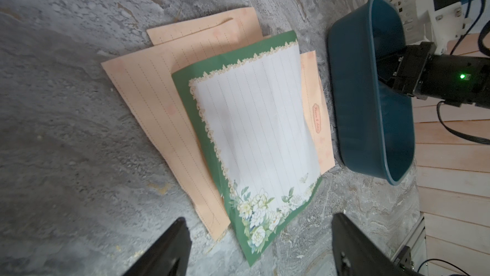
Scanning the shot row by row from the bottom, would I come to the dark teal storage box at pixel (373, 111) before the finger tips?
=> No.
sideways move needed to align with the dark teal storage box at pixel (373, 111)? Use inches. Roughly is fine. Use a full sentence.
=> The side-to-side move that centers the gripper on the dark teal storage box at pixel (373, 111) is 5 inches to the right.
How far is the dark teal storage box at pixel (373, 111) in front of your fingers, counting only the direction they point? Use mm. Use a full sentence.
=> Measured along the approach axis, the fingertips are short of the dark teal storage box at pixel (373, 111) by 141 millimetres.
